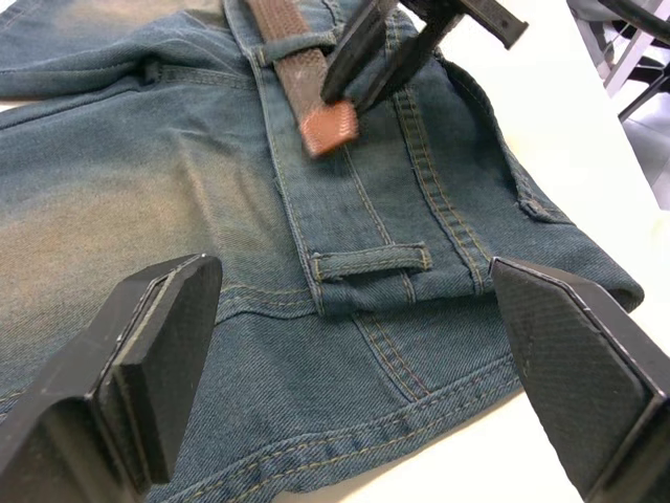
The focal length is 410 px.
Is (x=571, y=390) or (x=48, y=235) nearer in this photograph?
(x=571, y=390)

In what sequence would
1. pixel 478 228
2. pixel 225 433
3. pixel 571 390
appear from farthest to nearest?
pixel 478 228
pixel 225 433
pixel 571 390

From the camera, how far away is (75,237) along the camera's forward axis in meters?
0.200

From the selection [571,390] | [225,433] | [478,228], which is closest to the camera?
[571,390]

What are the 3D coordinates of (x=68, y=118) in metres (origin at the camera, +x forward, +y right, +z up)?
(0.241, -0.158, 0.078)

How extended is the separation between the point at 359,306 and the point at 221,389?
6.9cm

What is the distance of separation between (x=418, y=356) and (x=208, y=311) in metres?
0.116

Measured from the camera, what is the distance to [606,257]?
0.641ft

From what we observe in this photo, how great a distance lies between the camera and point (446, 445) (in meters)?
0.166

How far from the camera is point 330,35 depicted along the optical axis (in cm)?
32.1

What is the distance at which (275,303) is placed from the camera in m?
0.191

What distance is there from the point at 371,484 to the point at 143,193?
17.7 cm

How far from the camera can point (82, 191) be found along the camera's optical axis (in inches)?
8.48

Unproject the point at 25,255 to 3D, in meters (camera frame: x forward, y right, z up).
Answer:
(0.194, -0.148, -0.002)

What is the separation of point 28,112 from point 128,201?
9.8cm

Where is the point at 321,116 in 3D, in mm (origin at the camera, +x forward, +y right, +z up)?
(215, -7, 70)

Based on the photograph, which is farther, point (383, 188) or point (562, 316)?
point (383, 188)

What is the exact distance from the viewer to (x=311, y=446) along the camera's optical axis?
0.508ft

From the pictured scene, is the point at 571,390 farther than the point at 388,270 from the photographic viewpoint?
No

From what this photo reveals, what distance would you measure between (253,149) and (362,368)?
0.141m

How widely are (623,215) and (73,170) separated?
315 millimetres

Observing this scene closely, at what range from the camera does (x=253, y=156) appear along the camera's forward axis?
240mm

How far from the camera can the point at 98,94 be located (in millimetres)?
253
